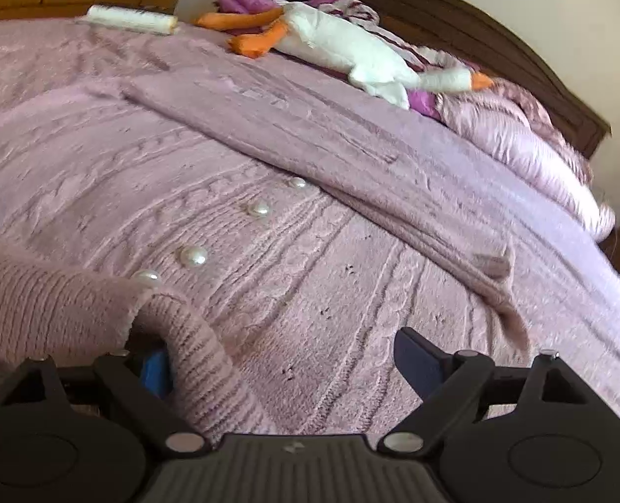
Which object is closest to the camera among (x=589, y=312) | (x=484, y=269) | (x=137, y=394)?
(x=137, y=394)

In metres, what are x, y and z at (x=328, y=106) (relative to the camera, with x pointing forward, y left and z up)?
(0.623, -0.035, 0.256)

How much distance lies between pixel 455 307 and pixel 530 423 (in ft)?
0.68

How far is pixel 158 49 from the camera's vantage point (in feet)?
1.92

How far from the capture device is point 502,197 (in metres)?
0.71

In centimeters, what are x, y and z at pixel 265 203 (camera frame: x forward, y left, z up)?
(25.3, 3.0, 3.3)

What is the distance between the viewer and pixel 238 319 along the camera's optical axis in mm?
175

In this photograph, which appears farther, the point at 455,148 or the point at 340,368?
the point at 455,148

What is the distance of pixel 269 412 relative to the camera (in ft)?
0.48

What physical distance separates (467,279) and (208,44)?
83.4 centimetres

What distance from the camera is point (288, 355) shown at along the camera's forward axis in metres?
0.17

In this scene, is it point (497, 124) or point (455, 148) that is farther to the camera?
point (497, 124)

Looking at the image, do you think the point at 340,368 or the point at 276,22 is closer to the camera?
the point at 340,368

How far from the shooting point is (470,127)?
3.713 feet

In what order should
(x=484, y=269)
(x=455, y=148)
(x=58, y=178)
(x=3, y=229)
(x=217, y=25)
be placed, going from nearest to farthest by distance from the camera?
(x=3, y=229) → (x=58, y=178) → (x=484, y=269) → (x=455, y=148) → (x=217, y=25)

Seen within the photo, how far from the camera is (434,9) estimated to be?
1.70 meters

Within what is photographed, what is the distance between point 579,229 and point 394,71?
0.86 m

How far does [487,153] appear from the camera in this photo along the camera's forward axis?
1.16 meters

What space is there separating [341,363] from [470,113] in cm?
121.2

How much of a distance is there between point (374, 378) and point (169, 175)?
18.3 cm

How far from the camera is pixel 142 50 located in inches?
20.82

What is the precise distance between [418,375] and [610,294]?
2.490ft

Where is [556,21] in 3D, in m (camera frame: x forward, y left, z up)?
(1.492, -1.468, 1.331)
